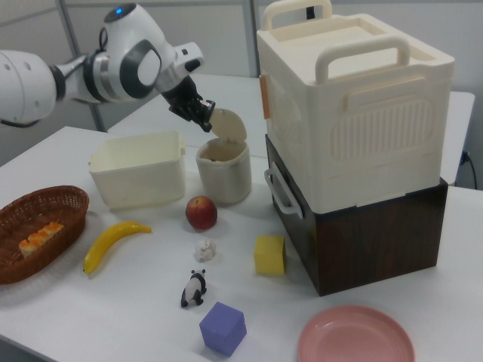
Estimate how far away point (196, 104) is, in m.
1.020
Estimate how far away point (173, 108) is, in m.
1.080
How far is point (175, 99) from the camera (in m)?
0.988
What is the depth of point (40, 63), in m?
0.662
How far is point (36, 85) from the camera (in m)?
0.644
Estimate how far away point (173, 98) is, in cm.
98.6
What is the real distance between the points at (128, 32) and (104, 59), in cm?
6.6
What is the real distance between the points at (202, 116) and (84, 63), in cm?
30.3
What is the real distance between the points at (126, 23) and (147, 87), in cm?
12.0
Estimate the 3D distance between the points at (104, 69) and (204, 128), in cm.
32.5
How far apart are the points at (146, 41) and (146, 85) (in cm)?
8.5
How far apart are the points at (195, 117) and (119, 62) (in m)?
0.273
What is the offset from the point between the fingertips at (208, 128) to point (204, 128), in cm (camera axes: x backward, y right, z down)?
1.7, -0.8, 0.2
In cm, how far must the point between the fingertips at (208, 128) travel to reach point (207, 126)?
2.3
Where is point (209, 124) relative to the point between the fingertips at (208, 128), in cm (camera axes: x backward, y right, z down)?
2.2, 0.3, -0.7
